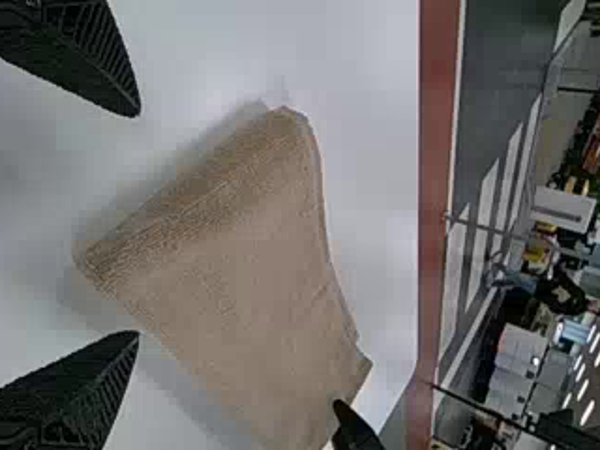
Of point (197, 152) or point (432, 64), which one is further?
point (432, 64)

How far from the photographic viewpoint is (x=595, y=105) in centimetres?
798.8

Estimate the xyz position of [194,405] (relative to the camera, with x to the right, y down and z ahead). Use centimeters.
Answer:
(-8.8, 15.1, 33.9)

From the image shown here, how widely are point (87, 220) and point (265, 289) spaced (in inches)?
6.04

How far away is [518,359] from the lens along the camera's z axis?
764.0 centimetres

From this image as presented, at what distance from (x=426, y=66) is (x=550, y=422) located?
4.10 metres

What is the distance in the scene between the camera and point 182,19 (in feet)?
0.77

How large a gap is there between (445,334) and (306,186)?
5055 millimetres

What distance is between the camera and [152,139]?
241 mm

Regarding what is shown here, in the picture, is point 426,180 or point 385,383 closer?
point 385,383

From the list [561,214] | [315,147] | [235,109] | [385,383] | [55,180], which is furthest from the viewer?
[561,214]

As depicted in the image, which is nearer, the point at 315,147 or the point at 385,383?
the point at 315,147

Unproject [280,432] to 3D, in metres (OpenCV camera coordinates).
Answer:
(-0.020, 0.214, 0.419)

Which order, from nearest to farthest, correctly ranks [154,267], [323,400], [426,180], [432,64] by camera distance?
[154,267] < [323,400] < [432,64] < [426,180]

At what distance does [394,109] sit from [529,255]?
28.038 feet

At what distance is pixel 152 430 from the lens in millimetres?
308

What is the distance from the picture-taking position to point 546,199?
22.223 feet

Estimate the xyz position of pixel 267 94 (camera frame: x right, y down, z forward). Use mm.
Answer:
(-25, -98, 305)

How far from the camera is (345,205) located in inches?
17.65

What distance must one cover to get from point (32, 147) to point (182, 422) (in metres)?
0.25

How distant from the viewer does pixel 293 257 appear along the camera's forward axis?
1.159ft

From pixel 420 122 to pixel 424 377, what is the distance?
10.443ft

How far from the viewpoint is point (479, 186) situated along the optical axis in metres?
4.13
